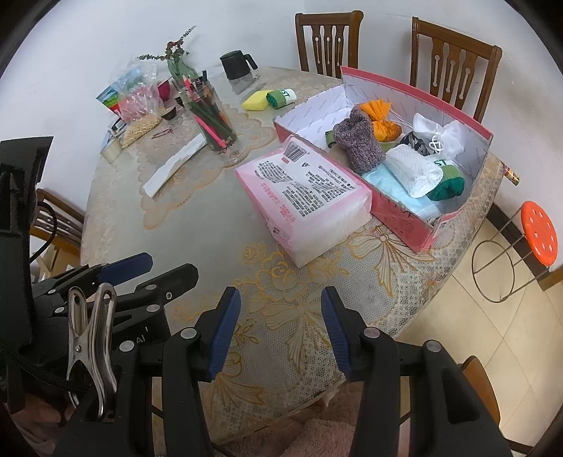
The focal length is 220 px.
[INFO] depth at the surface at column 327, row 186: 21 cm
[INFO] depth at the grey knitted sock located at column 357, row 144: 20 cm
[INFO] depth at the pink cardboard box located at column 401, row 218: 19 cm
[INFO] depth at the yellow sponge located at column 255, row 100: 42 cm
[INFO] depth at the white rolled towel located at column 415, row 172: 19 cm
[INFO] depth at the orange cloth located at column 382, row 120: 27 cm
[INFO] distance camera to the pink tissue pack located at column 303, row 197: 20 cm
